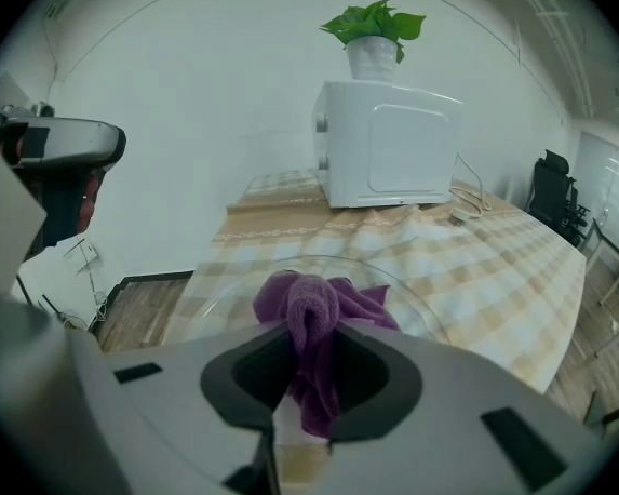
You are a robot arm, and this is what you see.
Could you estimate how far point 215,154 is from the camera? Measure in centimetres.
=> 81.9 cm.
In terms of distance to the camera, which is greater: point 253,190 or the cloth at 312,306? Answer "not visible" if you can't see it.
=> Point 253,190.
